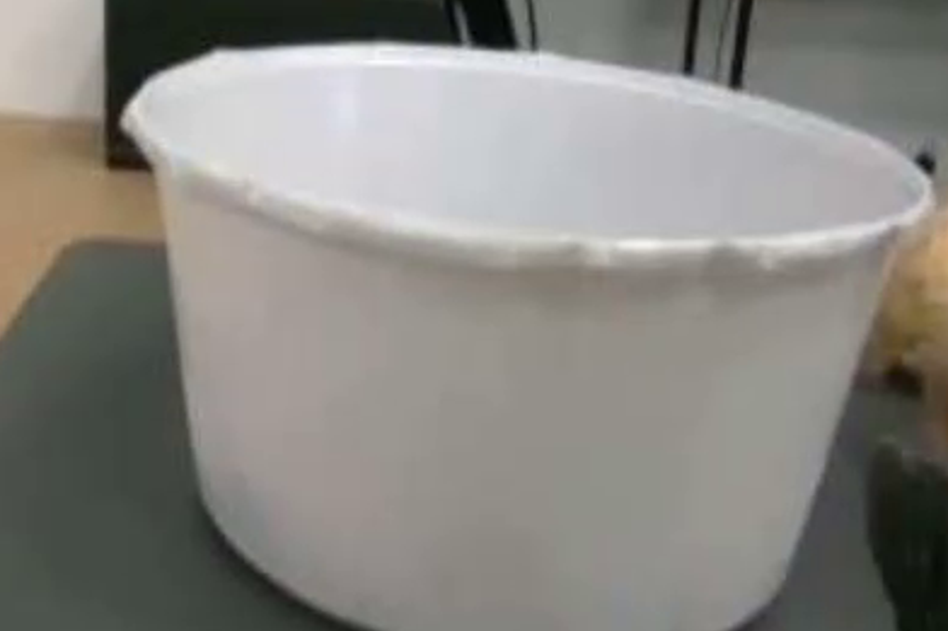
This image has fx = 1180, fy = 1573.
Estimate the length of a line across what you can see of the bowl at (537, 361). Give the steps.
Actual size ≈ 17.6 cm
Opposite edges: (173, 300), (841, 413)
Size in pixels = √((841 - 173)² + (413 - 300)²) = 677 px
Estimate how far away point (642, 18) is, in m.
2.965
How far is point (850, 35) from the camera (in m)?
2.963
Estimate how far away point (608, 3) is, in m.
2.962
